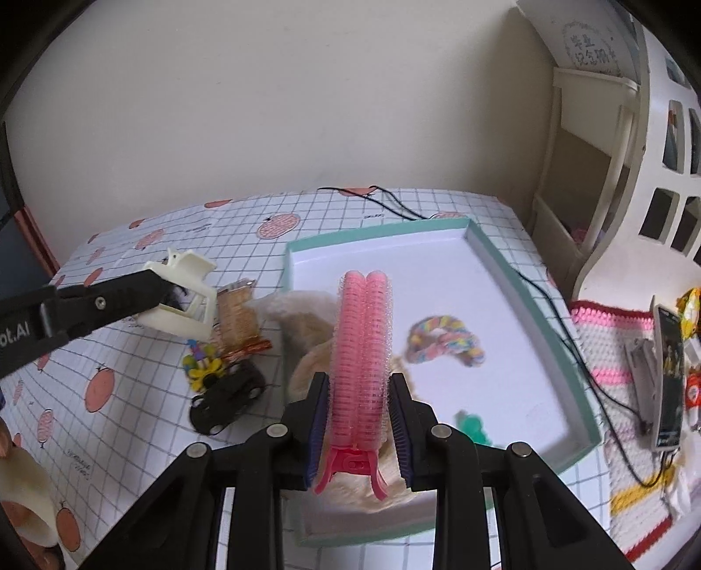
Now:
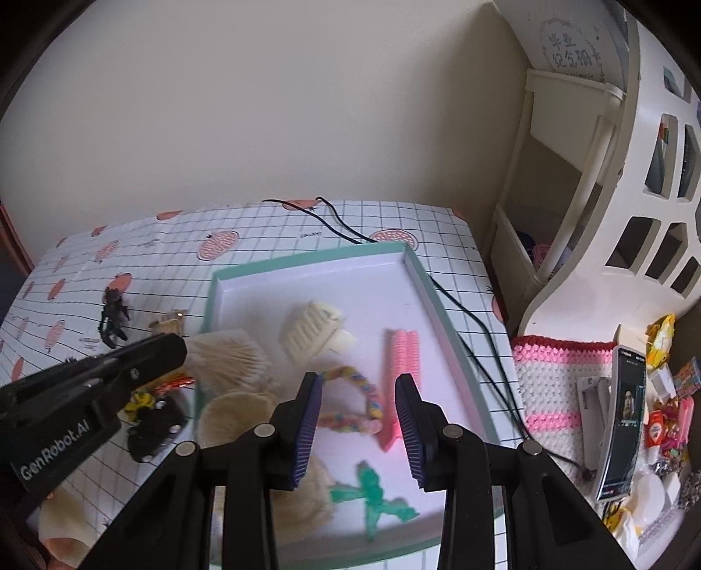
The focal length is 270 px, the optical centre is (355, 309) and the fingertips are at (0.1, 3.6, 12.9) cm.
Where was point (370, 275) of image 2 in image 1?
[439, 248]
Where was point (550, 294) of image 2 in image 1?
[596, 261]
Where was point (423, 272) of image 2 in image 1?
[489, 243]
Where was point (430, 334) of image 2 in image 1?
[501, 297]
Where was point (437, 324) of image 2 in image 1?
[507, 288]
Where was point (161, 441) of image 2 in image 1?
[235, 409]
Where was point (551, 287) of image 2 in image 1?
[597, 255]
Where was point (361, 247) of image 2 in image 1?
[428, 222]
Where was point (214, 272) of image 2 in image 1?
[285, 246]
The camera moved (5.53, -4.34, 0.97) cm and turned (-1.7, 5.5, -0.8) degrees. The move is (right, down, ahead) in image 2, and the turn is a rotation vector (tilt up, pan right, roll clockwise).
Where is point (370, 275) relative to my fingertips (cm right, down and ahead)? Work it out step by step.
Same point in image 1: (439, 248)
Lens distortion: too large to triangulate
Estimated depth ≈ 30.8 cm
Right of the camera = (x - centre x) · depth / focal length = (370 - 355) · 30.8 / 270 = 1.7 cm
Down from the camera = (y - centre y) · depth / focal length = (275 - 309) · 30.8 / 270 = -3.9 cm
From the fingertips = (right, down, depth) - fingertips = (1.7, -3.9, 30.8) - (0.1, 3.6, 12.9) = (1.6, -7.5, 17.9) cm
Between the fingers? no
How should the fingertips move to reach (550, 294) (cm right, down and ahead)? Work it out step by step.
Same point in image 1: (596, 261)
Lens distortion: too large to triangulate
Estimated depth ≈ 20.8 cm
Right of the camera ≈ 18.6 cm
Down from the camera ≈ -1.4 cm
From the fingertips = (right, down, depth) - fingertips = (18.6, -1.4, 20.8) - (0.1, 3.6, 12.9) = (18.5, -5.0, 7.9) cm
Between the fingers? no
